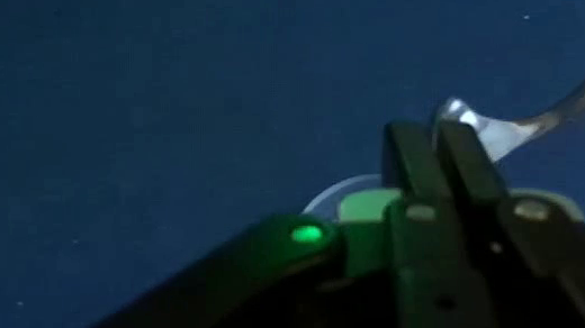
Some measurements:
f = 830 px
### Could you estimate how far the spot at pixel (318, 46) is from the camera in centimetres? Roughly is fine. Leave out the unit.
42

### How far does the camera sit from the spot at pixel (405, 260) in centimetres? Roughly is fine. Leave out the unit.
11

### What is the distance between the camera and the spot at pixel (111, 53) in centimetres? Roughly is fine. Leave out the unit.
39

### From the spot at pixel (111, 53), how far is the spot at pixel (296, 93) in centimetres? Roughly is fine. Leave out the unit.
9

